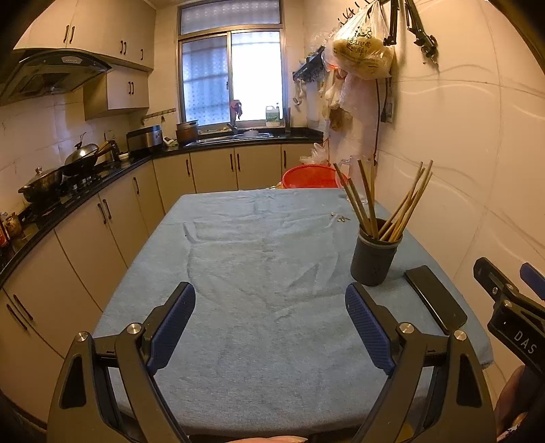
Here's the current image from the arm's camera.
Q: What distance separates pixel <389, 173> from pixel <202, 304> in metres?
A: about 0.801 m
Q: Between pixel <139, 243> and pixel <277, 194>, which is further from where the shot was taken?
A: pixel <139, 243>
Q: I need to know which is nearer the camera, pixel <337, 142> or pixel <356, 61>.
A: pixel <356, 61>
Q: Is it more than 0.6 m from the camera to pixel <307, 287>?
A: no
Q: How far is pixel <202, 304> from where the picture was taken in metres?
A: about 0.323 m
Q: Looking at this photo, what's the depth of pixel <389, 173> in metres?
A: about 0.730 m
